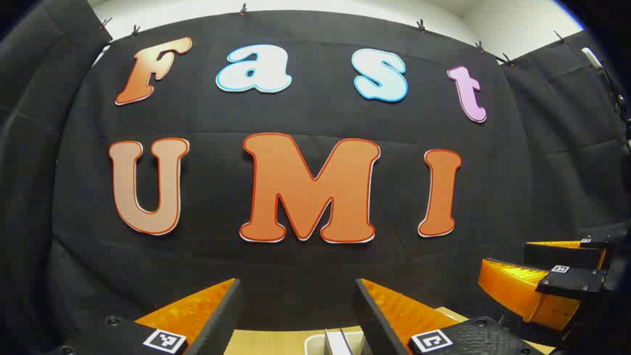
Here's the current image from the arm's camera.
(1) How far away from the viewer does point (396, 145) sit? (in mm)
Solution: ~661 mm
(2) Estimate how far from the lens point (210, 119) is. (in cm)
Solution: ~60.3 cm
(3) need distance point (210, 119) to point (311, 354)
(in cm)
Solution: ~73.0 cm
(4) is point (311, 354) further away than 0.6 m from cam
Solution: No
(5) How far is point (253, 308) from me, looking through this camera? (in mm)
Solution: ~609 mm
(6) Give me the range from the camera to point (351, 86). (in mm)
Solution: ~662 mm
